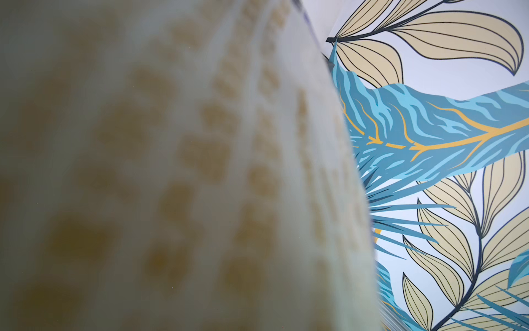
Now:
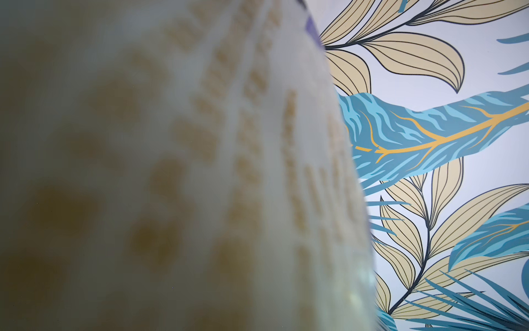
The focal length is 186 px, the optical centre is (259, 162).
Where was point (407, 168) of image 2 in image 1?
[451, 166]
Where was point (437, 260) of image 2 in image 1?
[492, 274]
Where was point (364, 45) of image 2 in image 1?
[394, 31]
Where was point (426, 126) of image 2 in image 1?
[473, 117]
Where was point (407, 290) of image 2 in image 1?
[453, 307]
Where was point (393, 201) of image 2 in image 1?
[434, 204]
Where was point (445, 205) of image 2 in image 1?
[501, 209]
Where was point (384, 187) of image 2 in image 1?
[421, 189]
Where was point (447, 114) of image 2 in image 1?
[501, 100]
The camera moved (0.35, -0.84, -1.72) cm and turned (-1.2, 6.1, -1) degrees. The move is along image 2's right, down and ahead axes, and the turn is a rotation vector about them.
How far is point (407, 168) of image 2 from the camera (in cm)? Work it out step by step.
In image 1: (451, 166)
Lens distortion: small
With the camera's turn undone = (451, 166) rotated by (1.2, -6.1, 1) degrees = (414, 165)
Shift in x = 414 - 407 = 7 px, too small to triangulate
Depth ≈ 49.4 cm
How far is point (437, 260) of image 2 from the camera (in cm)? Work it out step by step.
In image 1: (492, 274)
Lens distortion: small, but non-square pixels can throw off triangulation
Depth ≈ 53.1 cm
